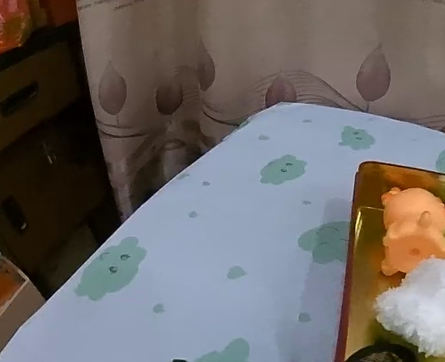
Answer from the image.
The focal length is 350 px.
| the leaf-printed beige curtain at [330, 27] depth | 46.0 centimetres |
| the fluffy white pom-pom at [434, 308] distance from lens | 14.2 centimetres |
| the orange rubber pig toy at [414, 235] distance from viewpoint | 19.7 centimetres |
| nearest pick (the spot at pixel [304, 328], the spot at pixel [35, 229]) | The spot at pixel [304, 328] |
